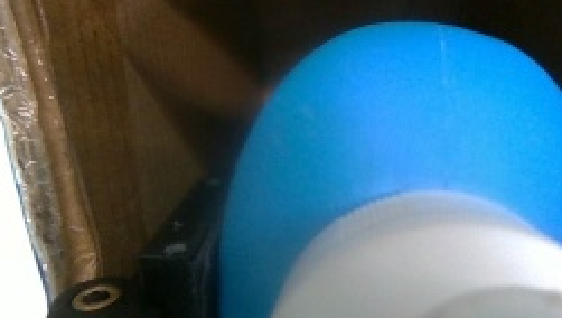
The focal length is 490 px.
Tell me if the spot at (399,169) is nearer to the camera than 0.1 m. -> Yes
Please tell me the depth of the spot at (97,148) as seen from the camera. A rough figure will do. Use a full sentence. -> From the viewpoint of this photo, the spot at (97,148) is 0.08 m away.
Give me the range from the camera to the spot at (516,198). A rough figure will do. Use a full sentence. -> From where the picture was taken, the spot at (516,198) is about 0.07 m away.
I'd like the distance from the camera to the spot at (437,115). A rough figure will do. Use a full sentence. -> The photo places the spot at (437,115) at a depth of 0.07 m.
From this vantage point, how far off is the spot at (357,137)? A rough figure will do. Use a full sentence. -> In this image, the depth of the spot at (357,137) is roughly 0.07 m.
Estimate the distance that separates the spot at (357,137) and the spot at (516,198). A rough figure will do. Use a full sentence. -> A string stretched from the spot at (357,137) to the spot at (516,198) would measure 0.03 m.
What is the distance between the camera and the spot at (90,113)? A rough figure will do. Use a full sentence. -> From the lens, the spot at (90,113) is about 0.08 m away.
